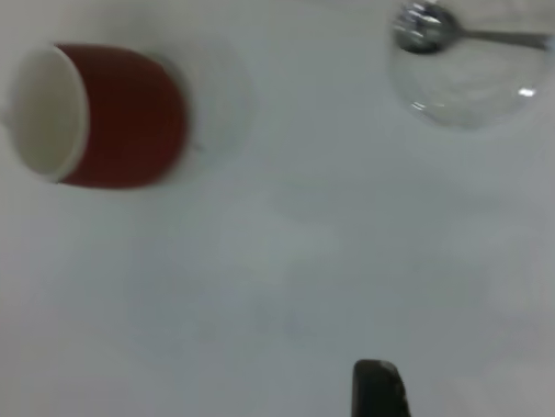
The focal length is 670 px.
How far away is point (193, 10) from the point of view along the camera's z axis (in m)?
0.451

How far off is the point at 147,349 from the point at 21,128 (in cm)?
18.4

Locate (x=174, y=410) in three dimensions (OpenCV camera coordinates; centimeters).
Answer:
(-7.5, 14.8, 48.3)

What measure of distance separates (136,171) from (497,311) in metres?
0.237

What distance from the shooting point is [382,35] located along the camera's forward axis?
15.04 inches

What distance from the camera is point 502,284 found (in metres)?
0.352

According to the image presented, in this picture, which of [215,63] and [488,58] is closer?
[488,58]

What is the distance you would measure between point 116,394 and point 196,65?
259mm

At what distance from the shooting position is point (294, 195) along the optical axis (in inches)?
16.44

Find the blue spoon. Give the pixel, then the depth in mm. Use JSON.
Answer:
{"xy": [432, 27], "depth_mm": 365}

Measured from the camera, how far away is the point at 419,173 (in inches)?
14.72

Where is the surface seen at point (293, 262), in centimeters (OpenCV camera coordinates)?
(1.0, 3.4, 42.1)

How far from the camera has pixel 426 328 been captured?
37.6 cm

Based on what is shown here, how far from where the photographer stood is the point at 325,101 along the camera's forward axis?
403mm

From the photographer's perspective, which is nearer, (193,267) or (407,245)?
(407,245)

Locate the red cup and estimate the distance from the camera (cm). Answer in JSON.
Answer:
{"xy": [104, 116], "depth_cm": 38.9}

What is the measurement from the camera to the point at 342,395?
0.407 metres

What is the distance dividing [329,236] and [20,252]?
0.297 meters

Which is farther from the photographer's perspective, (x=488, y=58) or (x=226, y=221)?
(x=226, y=221)
